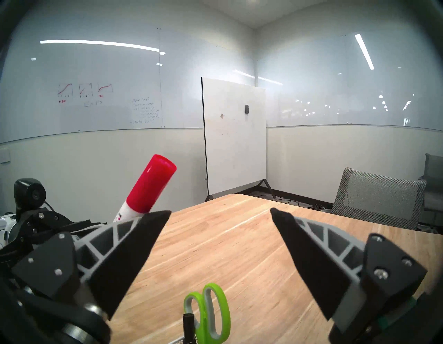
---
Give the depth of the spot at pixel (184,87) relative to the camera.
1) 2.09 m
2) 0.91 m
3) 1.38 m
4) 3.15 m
1
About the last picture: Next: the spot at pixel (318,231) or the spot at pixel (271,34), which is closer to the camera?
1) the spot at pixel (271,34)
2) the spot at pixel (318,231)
2
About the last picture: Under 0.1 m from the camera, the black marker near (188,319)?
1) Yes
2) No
2
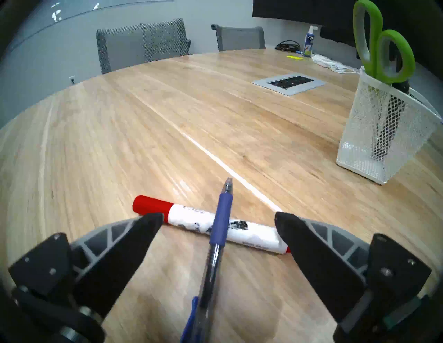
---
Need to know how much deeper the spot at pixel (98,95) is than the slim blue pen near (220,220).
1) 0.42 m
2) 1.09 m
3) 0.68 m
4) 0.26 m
4
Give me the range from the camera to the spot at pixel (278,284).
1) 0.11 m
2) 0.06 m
1
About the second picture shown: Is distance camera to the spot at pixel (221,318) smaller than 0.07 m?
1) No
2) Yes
1
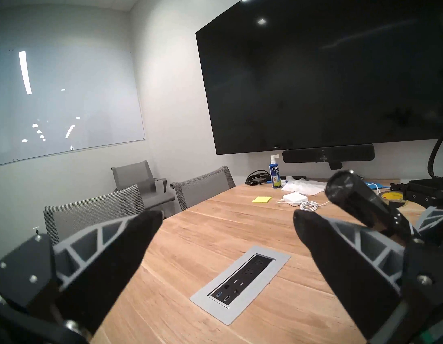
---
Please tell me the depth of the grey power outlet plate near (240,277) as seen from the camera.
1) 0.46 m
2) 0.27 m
1
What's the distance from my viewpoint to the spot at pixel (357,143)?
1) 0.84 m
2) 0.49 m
1
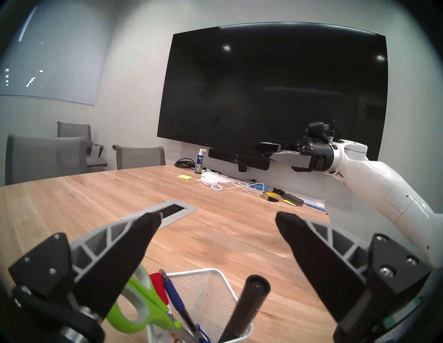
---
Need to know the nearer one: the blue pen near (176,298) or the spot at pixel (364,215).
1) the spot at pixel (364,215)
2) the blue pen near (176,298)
2
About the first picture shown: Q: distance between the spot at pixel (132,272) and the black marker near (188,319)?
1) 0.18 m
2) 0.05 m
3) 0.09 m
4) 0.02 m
1
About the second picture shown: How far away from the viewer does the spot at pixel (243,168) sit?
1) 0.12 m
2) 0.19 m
2
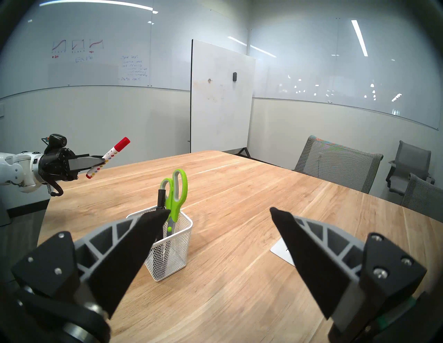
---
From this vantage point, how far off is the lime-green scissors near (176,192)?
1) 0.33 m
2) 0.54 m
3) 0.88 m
1
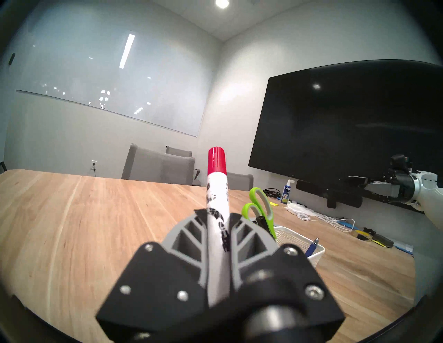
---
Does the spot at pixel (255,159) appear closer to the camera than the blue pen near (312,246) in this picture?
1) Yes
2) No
2
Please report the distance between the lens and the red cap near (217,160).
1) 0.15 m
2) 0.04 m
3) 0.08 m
1
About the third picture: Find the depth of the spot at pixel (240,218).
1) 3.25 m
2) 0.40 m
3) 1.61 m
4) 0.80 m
4
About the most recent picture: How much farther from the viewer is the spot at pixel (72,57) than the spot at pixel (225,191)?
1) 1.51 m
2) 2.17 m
1
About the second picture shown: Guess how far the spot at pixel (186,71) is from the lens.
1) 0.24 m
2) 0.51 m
2
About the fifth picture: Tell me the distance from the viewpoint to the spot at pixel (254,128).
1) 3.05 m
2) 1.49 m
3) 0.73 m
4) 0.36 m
1
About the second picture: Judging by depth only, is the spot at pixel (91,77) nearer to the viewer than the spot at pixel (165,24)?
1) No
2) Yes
1
